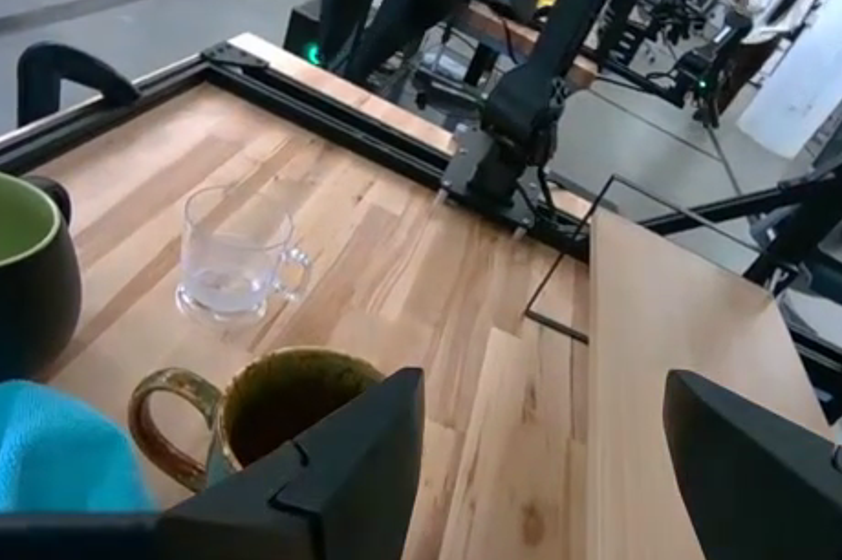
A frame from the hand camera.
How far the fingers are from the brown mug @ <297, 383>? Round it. approx. 25 cm
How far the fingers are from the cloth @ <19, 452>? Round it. approx. 31 cm
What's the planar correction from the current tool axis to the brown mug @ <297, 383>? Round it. left 12 cm / down 10 cm
